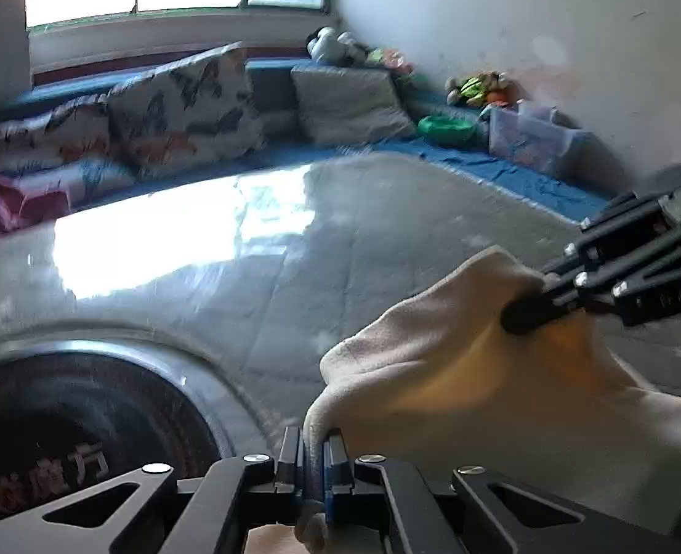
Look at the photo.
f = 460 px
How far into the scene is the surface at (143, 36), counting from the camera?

84.4 in from the camera.

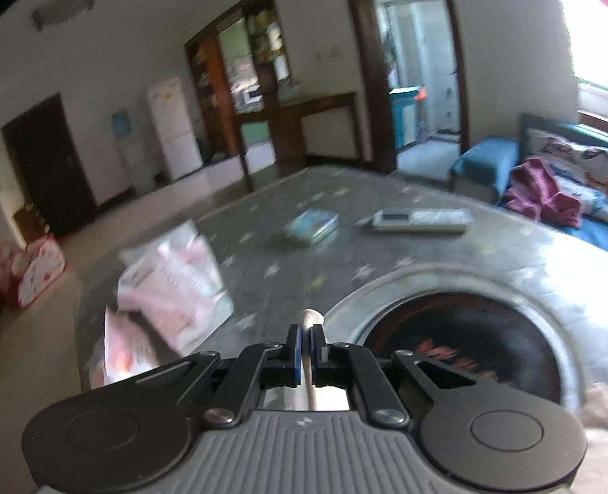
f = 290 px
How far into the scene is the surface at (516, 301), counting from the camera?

11.1 in from the camera.

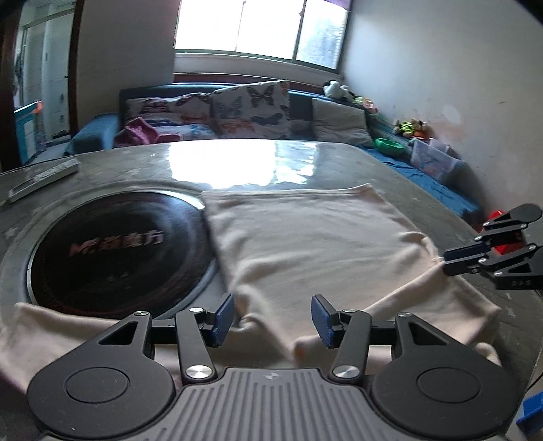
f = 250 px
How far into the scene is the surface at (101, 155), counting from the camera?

17.1 in from the camera.

